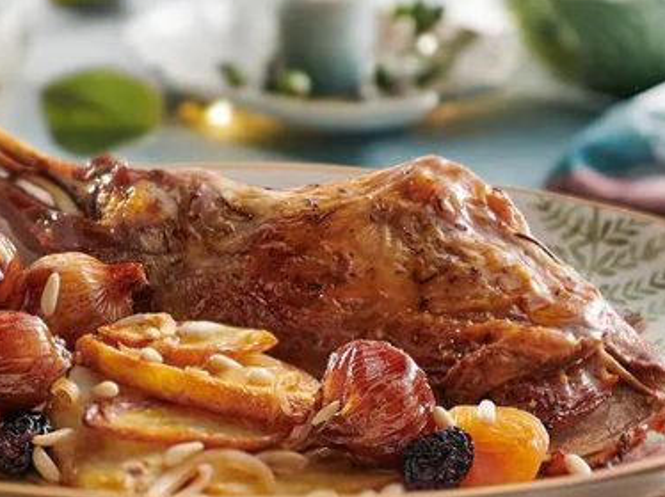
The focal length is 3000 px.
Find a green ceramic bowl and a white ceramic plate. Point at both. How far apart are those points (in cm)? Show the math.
Green ceramic bowl: at (639, 15), depth ≈ 123.0 cm
White ceramic plate: at (249, 47), depth ≈ 130.3 cm
Difference in the image plane ≈ 15.9 cm
Depth difference = 130.3 − 123.0 = 7.3 cm
Distance = √(difference in the image plane² + depth difference²) = √(15.9² + 7.3²) = 17.5 cm
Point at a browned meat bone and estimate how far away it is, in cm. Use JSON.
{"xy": [333, 268], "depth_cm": 85.2}
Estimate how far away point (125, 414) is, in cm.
81.2
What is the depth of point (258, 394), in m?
0.813
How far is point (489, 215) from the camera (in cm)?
85.4
